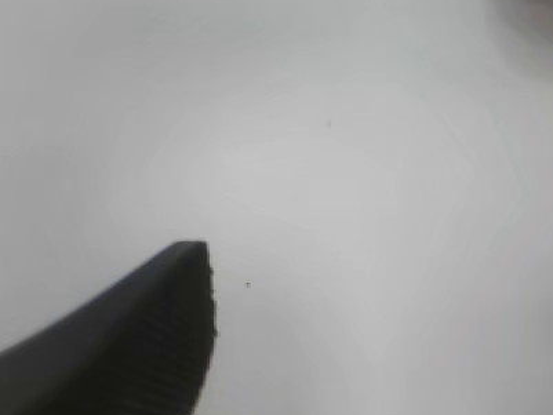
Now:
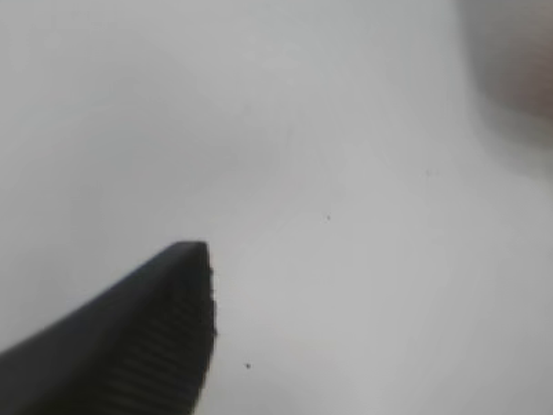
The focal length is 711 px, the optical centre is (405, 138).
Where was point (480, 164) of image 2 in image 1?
[493, 63]
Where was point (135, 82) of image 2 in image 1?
out of view
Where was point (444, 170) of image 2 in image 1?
[454, 69]
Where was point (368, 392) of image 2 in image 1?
[370, 308]
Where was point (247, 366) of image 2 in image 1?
[247, 284]
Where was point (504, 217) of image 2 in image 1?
[516, 122]
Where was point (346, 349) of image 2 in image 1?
[348, 264]
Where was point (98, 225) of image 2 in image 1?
[81, 126]
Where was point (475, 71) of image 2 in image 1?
out of view
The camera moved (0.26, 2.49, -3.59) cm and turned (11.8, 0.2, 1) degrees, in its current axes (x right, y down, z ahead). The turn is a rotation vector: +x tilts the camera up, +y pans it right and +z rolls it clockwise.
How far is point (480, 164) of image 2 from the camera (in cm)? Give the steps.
Same point in image 1: (493, 63)
Lens distortion: small
Corrected for the turn = (493, 63) rotated by (-11.8, -0.2, -1) degrees = (490, 208)
Parallax in y = 208 − 164 = 44 px
Pixels from centre = 208 − 138 = 70 px
Depth = (focal length × move down − pixels from centre × move ahead) / parallax = (711 × 2.49 − 70 × (-3.59)) / 44 = (1770.39 − (-251.3)) / 44 = 2021.69 / 44 = 45.9 cm
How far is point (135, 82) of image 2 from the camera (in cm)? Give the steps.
Same point in image 1: out of view, so can't triangulate
Estimated depth ≈ 48.0 cm
